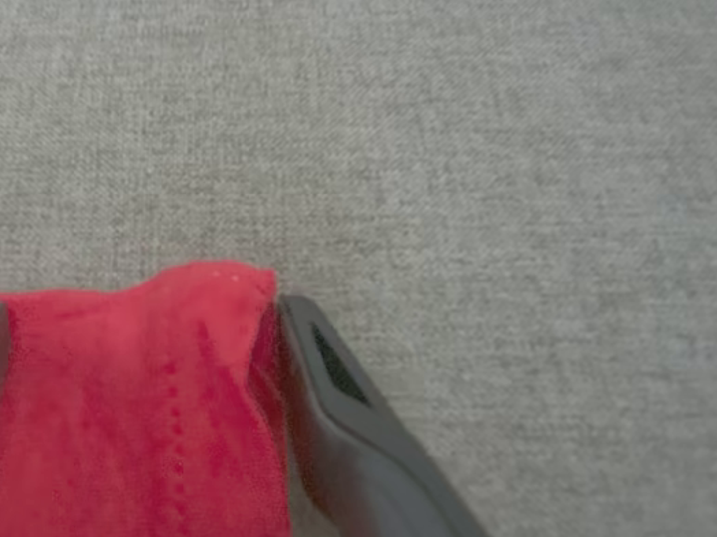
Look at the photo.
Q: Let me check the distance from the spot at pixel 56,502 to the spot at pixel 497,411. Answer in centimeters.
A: 6.3 cm.
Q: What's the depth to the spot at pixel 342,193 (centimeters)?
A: 11.5 cm.
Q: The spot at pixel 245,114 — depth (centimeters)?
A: 11.8 cm.
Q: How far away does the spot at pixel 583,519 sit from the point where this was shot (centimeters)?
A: 10.1 cm.
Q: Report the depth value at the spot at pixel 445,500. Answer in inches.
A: 3.0 in.
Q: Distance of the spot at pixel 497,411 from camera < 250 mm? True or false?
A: True.
